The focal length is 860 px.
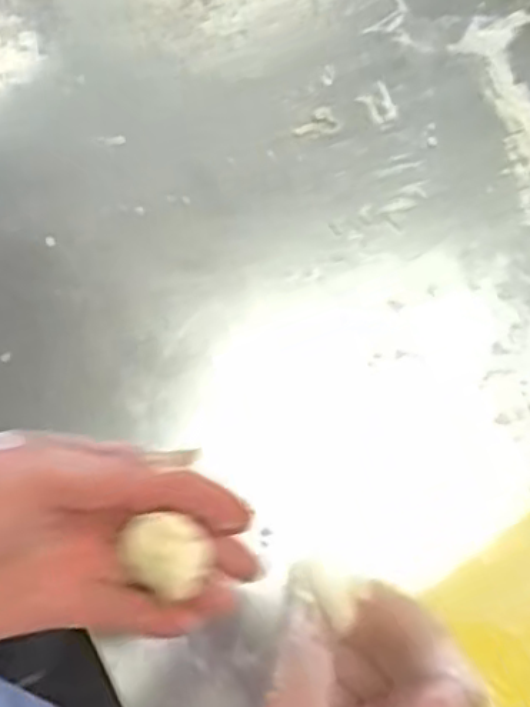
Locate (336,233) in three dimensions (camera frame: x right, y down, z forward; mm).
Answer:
(43, -73, 520)

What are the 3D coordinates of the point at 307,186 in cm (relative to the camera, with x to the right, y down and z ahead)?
(2.7, -10.4, 52.6)

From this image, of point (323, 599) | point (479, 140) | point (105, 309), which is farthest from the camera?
point (479, 140)

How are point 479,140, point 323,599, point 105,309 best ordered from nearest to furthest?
point 323,599, point 105,309, point 479,140

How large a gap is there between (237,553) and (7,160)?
0.265 meters

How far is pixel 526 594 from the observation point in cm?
48.4

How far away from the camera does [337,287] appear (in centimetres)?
51.3

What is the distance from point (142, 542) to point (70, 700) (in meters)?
0.923

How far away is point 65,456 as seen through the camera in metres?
0.327

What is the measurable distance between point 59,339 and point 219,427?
0.103m

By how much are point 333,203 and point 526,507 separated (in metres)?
0.202

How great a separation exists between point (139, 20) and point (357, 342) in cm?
25.2

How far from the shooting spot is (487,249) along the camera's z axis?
1.727 feet

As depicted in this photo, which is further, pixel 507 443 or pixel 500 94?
pixel 500 94

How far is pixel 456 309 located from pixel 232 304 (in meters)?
0.132

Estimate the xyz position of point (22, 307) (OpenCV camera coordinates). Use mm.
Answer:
(-138, -26, 476)

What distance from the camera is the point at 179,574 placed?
1.249ft

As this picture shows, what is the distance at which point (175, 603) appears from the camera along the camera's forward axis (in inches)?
15.20

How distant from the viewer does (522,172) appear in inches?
21.46

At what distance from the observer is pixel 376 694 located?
0.373 meters

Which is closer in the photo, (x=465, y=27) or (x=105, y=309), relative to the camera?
(x=105, y=309)

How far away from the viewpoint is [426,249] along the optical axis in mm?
522

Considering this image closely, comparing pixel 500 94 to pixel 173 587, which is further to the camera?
pixel 500 94
